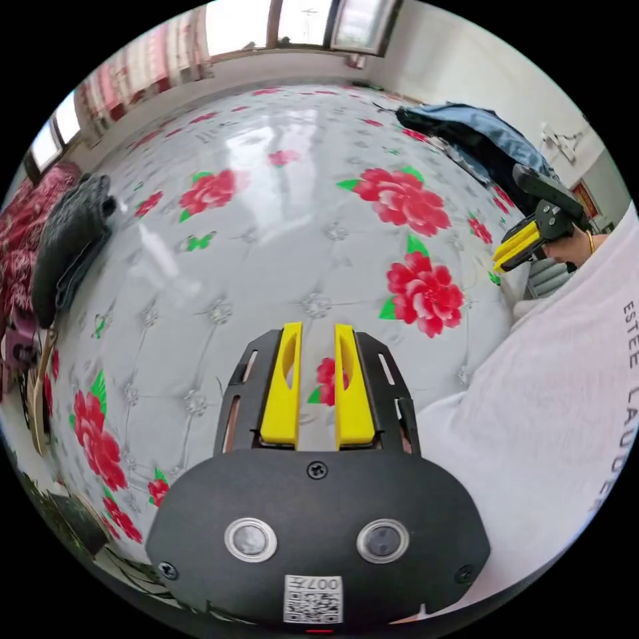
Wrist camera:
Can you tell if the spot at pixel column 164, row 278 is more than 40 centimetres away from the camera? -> No.
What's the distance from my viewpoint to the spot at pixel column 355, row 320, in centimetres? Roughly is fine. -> 20 centimetres.
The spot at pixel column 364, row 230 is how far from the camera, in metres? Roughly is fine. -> 0.24 metres.
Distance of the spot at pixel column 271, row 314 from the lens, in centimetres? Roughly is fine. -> 20 centimetres.
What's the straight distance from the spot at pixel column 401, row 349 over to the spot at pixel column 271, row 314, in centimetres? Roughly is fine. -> 15 centimetres.
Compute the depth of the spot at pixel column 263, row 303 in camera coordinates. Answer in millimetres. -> 200 millimetres.
